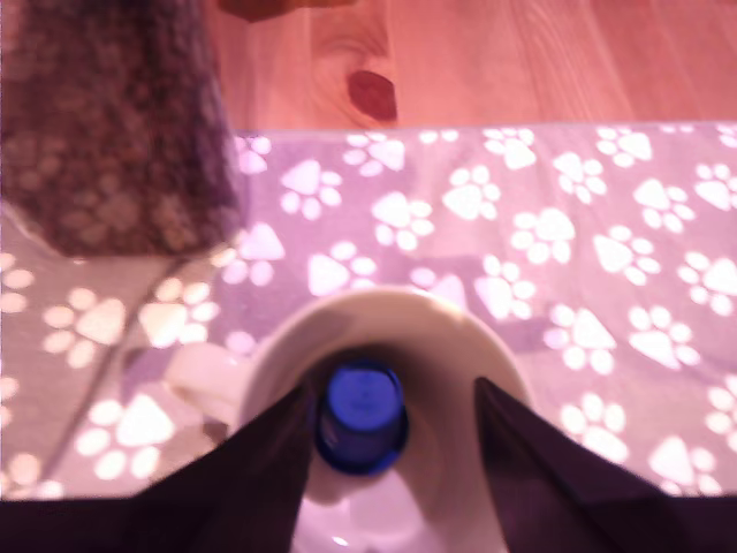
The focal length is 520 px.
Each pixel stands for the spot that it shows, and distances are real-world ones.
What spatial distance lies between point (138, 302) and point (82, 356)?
0.030 meters

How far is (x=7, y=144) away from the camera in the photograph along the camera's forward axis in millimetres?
160

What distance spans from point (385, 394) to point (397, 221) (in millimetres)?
107

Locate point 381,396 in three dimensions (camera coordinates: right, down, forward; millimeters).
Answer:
(3, 37, 167)

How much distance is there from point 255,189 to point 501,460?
7.34 inches

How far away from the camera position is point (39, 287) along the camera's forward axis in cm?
21.8

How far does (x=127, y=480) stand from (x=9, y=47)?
0.145 meters

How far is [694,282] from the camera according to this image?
25.7cm

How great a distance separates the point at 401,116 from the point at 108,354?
7.31 inches

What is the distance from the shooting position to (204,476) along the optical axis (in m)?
0.084

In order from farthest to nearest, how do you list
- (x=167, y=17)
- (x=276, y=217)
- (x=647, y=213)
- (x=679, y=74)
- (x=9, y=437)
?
1. (x=679, y=74)
2. (x=647, y=213)
3. (x=276, y=217)
4. (x=9, y=437)
5. (x=167, y=17)

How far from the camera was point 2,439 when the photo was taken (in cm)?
19.2

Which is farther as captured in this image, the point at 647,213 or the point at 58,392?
the point at 647,213

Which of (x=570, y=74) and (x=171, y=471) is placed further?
(x=570, y=74)

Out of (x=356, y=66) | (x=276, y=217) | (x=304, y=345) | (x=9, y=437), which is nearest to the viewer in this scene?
(x=304, y=345)

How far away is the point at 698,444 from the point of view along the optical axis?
0.222 meters

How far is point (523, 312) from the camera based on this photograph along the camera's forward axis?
0.783ft

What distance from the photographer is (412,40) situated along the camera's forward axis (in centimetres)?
31.1

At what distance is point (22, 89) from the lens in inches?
5.54

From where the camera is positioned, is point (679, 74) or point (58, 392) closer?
point (58, 392)

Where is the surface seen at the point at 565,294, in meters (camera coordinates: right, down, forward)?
(0.092, 0.006, 0.246)

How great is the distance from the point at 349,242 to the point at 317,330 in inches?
3.81

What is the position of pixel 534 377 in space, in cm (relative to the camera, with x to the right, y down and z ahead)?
(7.1, 4.2, 22.6)
